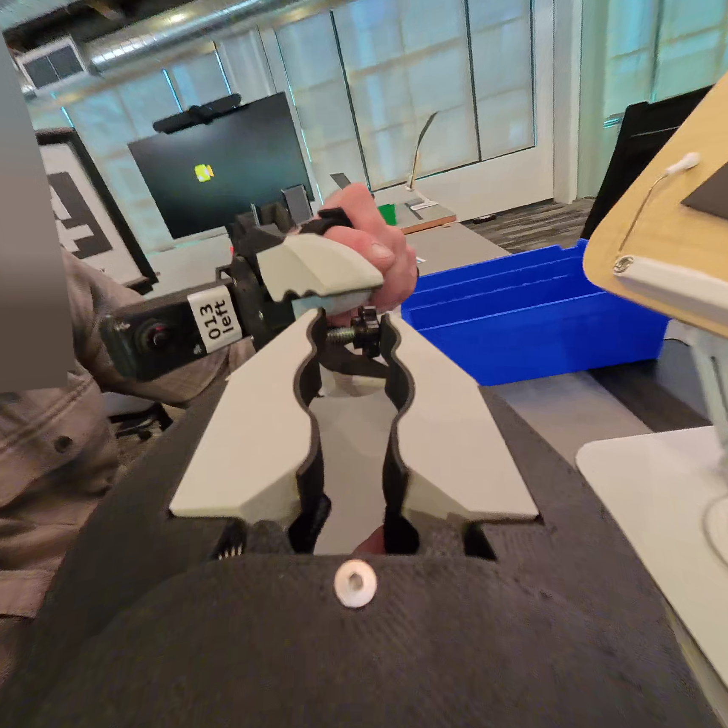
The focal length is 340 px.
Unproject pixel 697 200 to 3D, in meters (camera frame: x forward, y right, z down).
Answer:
(0.209, 0.201, -0.099)

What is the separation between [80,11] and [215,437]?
230.57 inches

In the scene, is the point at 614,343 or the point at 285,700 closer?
the point at 285,700

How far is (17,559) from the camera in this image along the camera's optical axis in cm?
27.0

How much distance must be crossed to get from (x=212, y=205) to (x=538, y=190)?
4298 mm

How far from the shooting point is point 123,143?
171.96 inches

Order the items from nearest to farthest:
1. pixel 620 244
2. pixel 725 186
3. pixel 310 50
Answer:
1. pixel 725 186
2. pixel 620 244
3. pixel 310 50

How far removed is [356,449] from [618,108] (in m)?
5.775

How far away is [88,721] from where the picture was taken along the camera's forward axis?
3.9 centimetres

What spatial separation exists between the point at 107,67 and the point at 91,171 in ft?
15.745

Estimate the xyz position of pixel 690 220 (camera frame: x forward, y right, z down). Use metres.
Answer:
(0.210, 0.197, -0.087)

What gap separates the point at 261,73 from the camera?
3913 millimetres

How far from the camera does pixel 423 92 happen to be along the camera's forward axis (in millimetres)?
4279

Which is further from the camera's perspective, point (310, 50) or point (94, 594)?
point (310, 50)

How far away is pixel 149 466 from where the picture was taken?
0.070 metres

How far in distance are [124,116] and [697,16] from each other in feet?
22.782

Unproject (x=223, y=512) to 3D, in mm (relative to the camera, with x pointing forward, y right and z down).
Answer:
(63, -26, 27)

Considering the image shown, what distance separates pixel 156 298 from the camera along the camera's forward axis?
206mm

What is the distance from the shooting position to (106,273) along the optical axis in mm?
690

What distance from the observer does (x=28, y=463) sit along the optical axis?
10.95 inches

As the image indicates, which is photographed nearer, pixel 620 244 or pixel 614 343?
pixel 620 244

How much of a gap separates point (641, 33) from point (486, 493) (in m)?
6.255

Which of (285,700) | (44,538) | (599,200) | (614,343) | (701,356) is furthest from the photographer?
(599,200)
